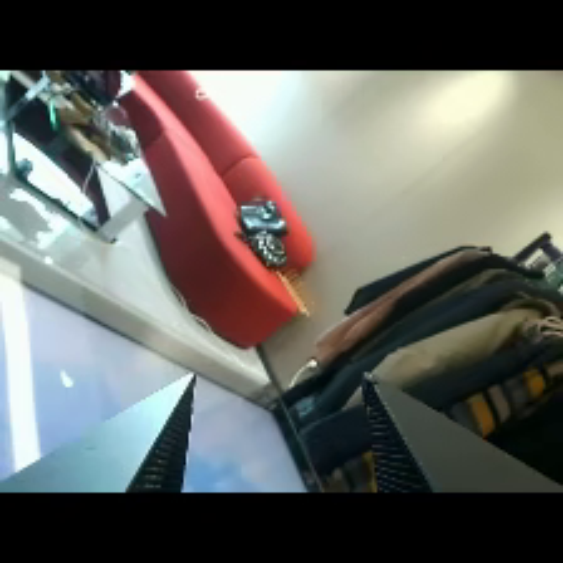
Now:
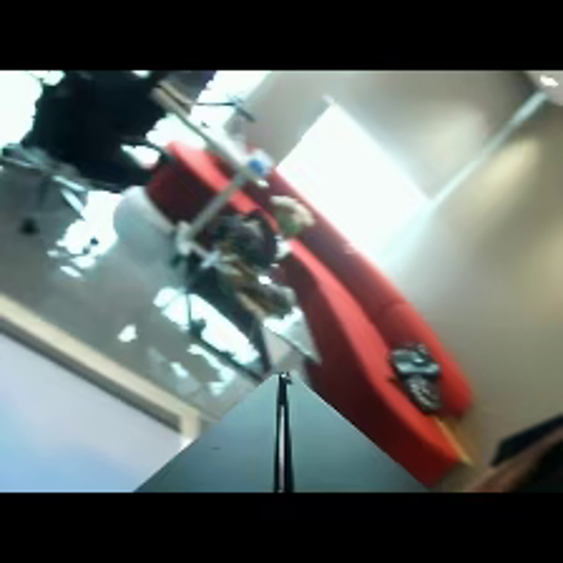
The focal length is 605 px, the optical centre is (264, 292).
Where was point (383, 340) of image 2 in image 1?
[231, 194]
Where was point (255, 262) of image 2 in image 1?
[92, 97]
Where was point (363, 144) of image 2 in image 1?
out of view
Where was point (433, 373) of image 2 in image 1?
[280, 229]
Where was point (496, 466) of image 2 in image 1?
[349, 314]
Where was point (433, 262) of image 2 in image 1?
[284, 115]
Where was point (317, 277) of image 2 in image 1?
[163, 122]
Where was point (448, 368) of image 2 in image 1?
[295, 225]
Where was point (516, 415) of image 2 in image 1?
[353, 271]
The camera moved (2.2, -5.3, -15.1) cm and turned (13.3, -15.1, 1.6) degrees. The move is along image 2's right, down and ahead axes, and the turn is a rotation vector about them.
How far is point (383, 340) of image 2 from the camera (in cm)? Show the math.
Match in image 1: (231, 194)
Lens distortion: small
Without the rotation = (231, 194) rotated by (-13.3, 15.1, -1.6) degrees = (392, 334)
Shift in x = 392 - 383 = 9 px, too small to triangulate
Depth by eye ≈ 404.7 cm
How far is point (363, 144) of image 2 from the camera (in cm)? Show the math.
Match in image 1: out of view, so can't triangulate
Depth by eye ≈ 444.8 cm
